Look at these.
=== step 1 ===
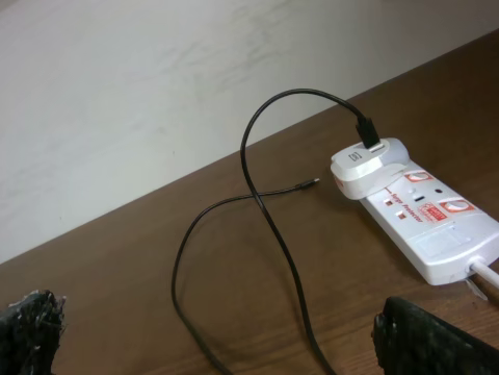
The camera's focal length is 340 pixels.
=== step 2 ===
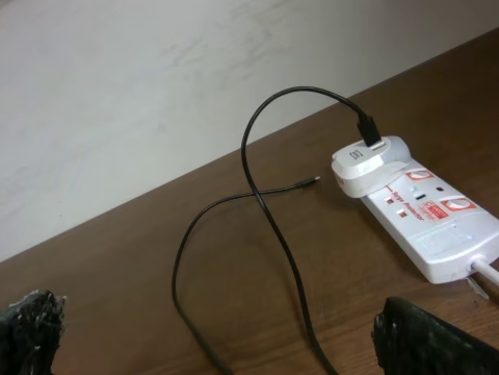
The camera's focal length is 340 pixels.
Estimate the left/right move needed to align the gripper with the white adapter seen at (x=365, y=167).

135 millimetres right

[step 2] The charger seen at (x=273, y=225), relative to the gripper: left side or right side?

right

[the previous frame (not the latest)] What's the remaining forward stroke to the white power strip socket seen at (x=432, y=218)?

roughly 168 millimetres

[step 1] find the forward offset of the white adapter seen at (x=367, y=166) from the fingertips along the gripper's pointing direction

roughly 229 millimetres

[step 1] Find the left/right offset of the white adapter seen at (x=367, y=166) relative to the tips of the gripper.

137 millimetres right

